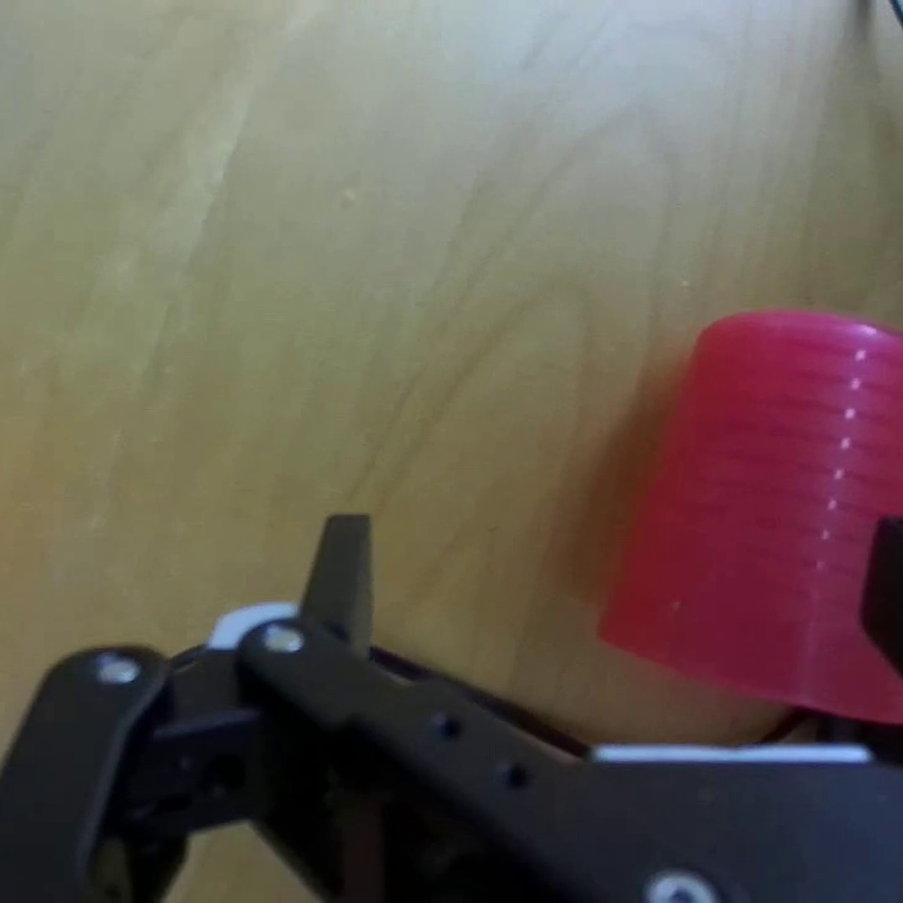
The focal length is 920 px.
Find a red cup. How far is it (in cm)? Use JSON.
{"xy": [800, 453], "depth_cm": 19.1}
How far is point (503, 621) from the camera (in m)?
0.259
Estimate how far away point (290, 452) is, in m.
0.249
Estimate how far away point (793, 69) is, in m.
0.252
